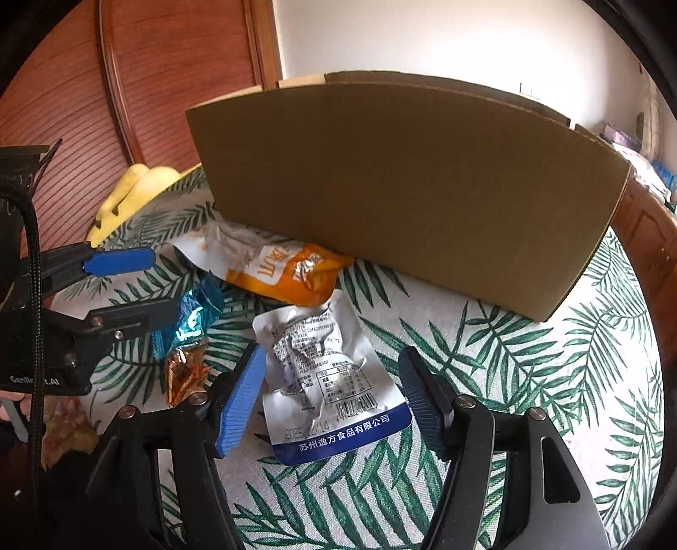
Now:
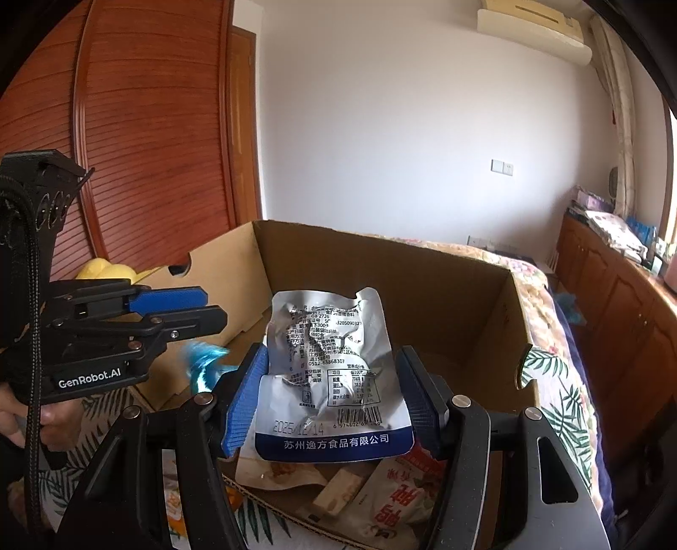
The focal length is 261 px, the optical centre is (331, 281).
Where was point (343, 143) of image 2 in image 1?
[369, 60]
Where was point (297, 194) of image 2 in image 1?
hidden
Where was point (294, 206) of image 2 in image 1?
hidden
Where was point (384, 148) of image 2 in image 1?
[411, 65]
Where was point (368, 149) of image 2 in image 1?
[395, 66]
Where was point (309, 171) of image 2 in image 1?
hidden
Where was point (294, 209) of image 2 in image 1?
hidden
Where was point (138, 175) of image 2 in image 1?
[173, 89]
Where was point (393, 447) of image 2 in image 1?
on the gripper
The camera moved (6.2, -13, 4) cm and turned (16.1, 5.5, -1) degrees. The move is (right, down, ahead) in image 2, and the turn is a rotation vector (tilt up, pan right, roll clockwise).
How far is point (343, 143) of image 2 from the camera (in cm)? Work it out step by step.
Same point in image 1: (369, 60)
Lens distortion: too large to triangulate
Estimated depth ≈ 175.1 cm
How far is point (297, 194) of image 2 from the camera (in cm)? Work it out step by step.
Same point in image 1: hidden, so can't triangulate
Estimated depth ≈ 210.5 cm
